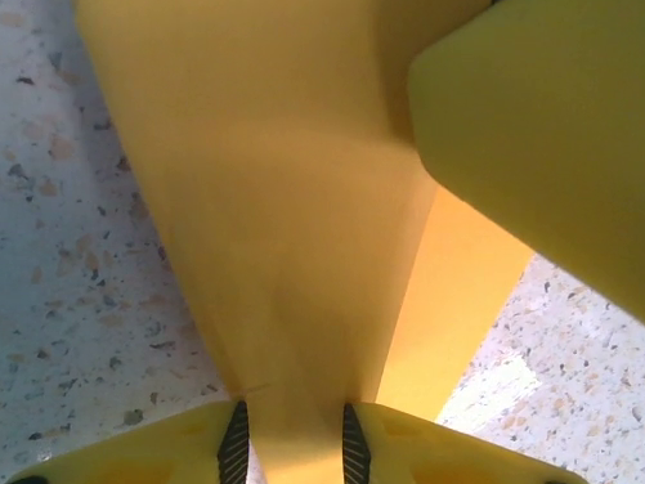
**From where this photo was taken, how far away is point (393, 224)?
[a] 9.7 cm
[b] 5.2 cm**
a

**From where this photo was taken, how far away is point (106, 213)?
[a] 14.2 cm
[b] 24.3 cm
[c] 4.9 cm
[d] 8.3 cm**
d

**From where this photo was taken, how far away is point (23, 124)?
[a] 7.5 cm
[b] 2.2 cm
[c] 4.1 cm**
a

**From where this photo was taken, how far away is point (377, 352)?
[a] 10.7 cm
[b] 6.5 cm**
a

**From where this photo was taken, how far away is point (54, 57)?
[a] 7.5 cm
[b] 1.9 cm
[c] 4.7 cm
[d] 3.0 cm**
a

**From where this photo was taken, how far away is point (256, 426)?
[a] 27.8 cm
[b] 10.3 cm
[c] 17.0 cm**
b

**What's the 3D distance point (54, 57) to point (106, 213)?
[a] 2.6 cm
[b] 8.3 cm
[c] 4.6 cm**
a

